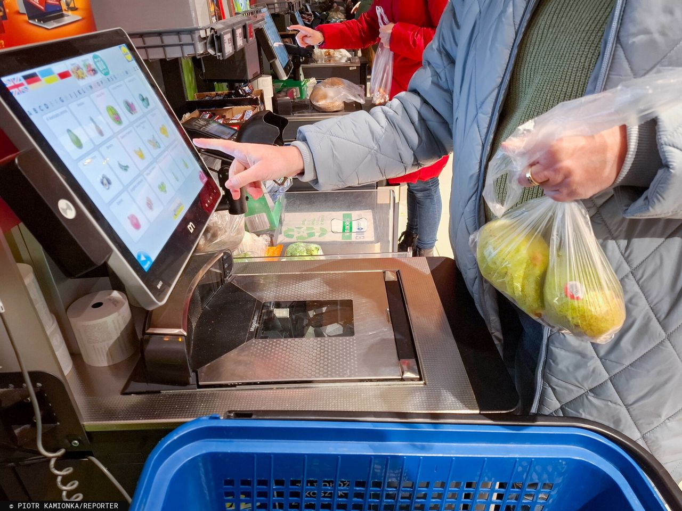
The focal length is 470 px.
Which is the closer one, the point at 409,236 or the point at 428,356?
the point at 428,356

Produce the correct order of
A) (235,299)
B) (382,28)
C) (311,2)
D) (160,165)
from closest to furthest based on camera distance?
1. (160,165)
2. (235,299)
3. (382,28)
4. (311,2)

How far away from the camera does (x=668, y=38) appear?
1.99 feet

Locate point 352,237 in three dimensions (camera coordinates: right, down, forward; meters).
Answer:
(0.04, -0.06, 1.53)

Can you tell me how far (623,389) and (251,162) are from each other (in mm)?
772

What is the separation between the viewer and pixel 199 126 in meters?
1.33

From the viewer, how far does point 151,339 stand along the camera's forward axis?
733 mm

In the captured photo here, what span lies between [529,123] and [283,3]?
2.93 meters

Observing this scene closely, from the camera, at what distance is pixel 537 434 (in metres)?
0.64

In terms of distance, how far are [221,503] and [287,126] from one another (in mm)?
2026

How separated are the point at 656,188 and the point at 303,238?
111 centimetres

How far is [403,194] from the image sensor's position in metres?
3.69

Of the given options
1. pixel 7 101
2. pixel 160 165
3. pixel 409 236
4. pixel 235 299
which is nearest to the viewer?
pixel 7 101

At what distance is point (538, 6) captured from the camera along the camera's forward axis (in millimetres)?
812

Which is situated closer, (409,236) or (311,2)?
(409,236)

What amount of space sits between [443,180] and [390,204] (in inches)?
96.7

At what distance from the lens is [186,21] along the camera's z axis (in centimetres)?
110

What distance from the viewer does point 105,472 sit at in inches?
29.5

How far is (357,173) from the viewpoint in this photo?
1.05 metres

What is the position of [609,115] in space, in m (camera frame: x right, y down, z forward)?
(0.32, -0.17, 0.56)

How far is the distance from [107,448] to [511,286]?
67 centimetres

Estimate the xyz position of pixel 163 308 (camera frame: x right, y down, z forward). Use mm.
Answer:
(-289, 87, 761)
